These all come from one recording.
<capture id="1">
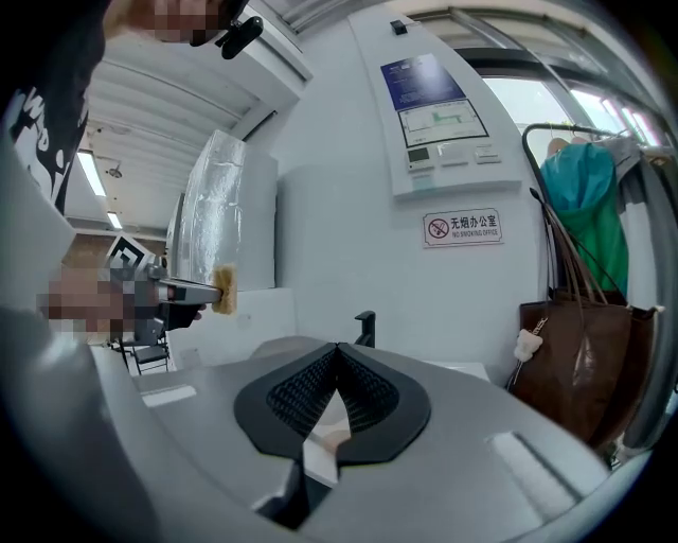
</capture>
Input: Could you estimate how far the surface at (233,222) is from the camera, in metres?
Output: Approximately 0.552 meters.
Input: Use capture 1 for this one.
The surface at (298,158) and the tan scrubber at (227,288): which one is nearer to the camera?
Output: The tan scrubber at (227,288).
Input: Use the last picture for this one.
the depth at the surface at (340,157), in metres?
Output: Approximately 0.637 meters.
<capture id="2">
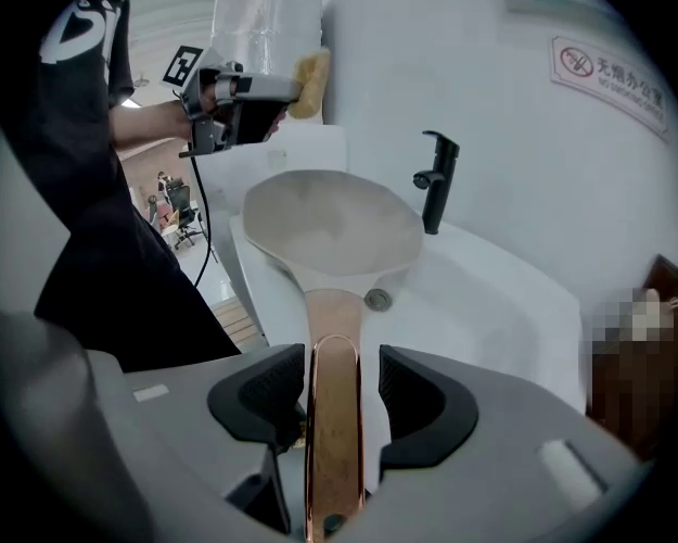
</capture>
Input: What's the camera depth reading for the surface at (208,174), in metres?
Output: Approximately 0.323 meters.
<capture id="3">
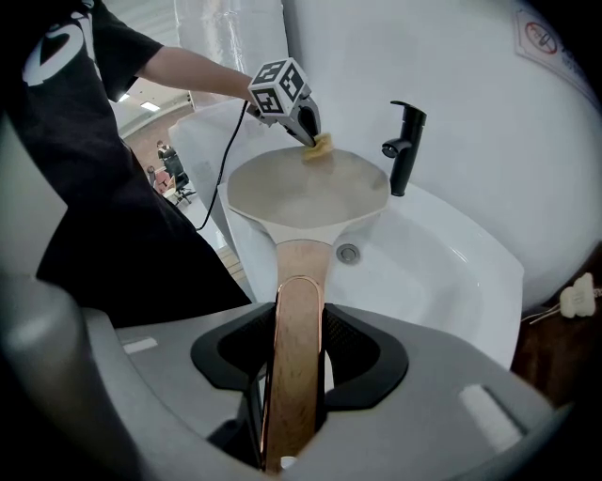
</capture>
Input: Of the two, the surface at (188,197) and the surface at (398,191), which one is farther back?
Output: The surface at (188,197).
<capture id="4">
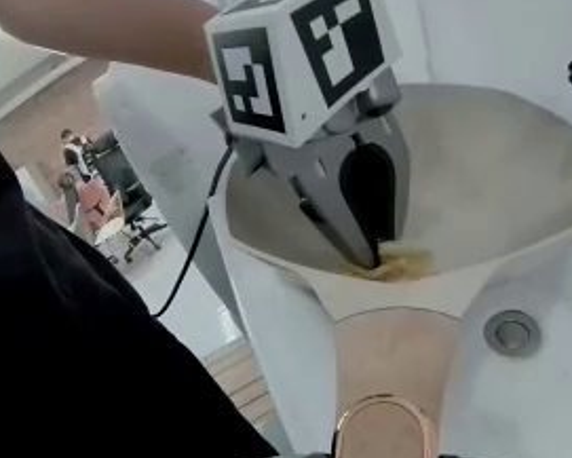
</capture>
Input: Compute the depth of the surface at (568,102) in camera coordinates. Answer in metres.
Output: Approximately 0.295 meters.
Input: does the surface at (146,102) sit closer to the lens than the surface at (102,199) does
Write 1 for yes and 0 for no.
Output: 1
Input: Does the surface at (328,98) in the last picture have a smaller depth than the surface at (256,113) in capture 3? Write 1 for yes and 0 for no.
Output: 1
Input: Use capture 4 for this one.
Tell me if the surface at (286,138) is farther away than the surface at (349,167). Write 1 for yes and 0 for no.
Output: 0
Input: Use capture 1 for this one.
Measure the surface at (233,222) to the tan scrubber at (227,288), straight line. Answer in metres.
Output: Approximately 0.448 meters.
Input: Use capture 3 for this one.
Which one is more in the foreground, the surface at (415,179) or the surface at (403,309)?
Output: The surface at (403,309).
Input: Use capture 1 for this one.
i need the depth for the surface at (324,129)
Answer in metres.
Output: Approximately 0.694 meters.
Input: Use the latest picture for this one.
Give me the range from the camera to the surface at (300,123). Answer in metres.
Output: Approximately 0.165 meters.
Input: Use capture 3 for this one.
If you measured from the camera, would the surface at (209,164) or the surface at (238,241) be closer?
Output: The surface at (238,241).
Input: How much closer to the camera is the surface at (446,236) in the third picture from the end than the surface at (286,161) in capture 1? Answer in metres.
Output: 0.518 meters.
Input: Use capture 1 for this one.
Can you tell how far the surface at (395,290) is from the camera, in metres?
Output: Approximately 0.515 meters.
